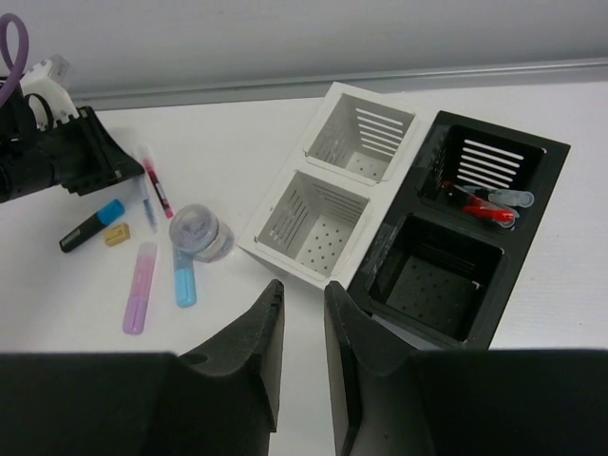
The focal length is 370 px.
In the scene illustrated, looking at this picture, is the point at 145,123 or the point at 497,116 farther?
the point at 145,123

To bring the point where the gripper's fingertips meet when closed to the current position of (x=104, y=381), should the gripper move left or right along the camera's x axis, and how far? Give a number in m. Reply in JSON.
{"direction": "left", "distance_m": 0.017}

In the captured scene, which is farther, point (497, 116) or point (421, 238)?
point (497, 116)

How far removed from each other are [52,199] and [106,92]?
23.2 centimetres

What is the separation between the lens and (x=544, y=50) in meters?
0.48

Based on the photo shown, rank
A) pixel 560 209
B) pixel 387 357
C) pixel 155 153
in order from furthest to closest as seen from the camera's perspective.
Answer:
pixel 155 153
pixel 560 209
pixel 387 357

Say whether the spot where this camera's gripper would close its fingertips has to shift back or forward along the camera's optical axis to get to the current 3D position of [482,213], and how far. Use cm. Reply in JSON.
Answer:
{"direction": "forward", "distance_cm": 13.2}

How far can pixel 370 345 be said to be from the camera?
0.08m

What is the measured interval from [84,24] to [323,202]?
0.49 m

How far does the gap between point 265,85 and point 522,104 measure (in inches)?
14.39

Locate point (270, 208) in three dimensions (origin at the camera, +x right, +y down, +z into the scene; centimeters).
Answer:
(-3.4, -2.0, 33.2)

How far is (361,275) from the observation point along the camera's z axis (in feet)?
0.97

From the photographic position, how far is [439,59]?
522 millimetres

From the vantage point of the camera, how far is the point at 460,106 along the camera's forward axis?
469 millimetres

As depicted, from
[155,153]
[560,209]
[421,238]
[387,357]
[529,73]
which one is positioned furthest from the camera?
[155,153]

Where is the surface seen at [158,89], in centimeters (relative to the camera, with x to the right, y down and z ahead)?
(-26.5, -24.8, 65.3)

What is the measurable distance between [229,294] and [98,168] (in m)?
0.22

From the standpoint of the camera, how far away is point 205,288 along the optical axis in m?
0.47

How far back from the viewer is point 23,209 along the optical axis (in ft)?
1.95

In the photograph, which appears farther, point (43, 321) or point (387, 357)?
point (43, 321)

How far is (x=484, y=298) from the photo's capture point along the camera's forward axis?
0.864ft

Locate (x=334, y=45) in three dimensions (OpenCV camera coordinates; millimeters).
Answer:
(37, -265, 530)

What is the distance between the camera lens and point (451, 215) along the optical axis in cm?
29.1

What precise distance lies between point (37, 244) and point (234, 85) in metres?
0.39

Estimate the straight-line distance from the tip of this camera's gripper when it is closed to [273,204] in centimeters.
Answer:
19.2

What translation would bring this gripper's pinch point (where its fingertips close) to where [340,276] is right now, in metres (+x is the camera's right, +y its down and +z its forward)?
(0.027, 0.013, 0.148)

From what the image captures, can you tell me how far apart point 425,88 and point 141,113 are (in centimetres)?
44.4
